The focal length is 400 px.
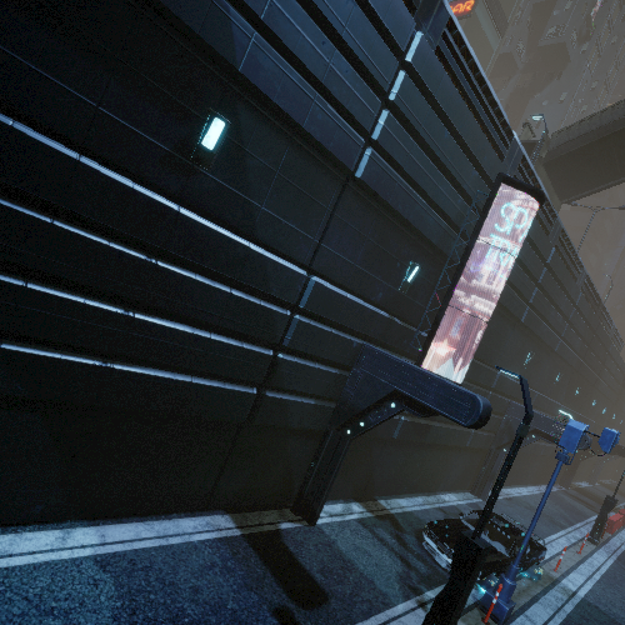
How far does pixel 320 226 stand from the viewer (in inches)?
354

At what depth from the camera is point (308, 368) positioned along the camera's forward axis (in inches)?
380

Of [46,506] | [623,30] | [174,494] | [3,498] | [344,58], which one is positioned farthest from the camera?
[623,30]

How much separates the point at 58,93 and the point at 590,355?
101 feet

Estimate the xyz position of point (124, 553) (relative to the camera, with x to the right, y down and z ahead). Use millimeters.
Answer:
(-3277, 4237, 7126)

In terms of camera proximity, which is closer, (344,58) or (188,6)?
(188,6)

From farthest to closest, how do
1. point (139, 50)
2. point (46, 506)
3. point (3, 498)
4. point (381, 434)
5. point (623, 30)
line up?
point (623, 30)
point (381, 434)
point (46, 506)
point (3, 498)
point (139, 50)

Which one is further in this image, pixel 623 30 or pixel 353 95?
pixel 623 30

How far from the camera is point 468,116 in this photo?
10.8 metres

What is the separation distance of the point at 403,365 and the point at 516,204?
27.2 feet

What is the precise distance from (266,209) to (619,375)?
39376mm

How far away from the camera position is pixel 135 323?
689cm

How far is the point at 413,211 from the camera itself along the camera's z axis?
10.5m

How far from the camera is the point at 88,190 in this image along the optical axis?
5.98 meters

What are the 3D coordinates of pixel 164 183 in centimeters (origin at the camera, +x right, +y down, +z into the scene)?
(-239, -210, 677)

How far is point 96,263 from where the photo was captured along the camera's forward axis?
6297 millimetres

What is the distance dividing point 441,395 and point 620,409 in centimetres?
4379

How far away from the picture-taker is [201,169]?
279 inches

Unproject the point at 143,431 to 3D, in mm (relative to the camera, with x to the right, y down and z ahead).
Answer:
(-3179, 2277, 7734)

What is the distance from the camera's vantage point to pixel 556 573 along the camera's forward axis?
13.5 meters

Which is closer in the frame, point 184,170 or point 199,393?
point 184,170

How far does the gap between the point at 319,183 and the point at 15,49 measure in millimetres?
5105

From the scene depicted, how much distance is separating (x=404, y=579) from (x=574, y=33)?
185 feet
